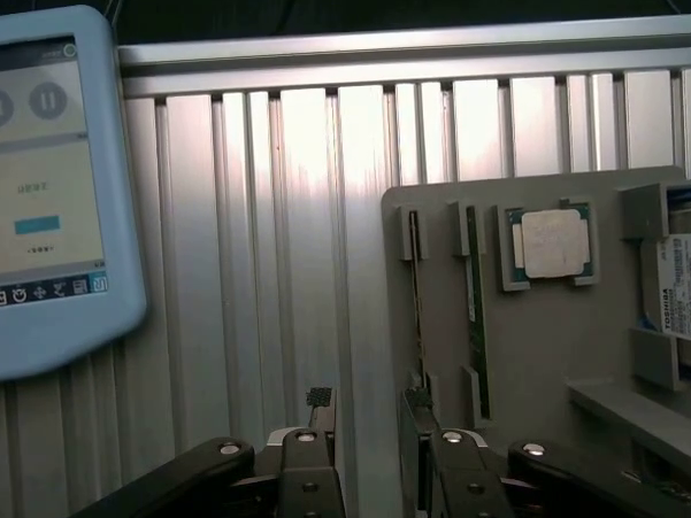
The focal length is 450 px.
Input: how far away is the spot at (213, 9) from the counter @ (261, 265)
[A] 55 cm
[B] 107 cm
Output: B
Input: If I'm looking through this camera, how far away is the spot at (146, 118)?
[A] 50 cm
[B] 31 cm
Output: B
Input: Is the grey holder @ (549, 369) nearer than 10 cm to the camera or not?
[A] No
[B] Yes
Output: A
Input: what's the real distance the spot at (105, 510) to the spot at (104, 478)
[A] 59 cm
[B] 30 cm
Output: B
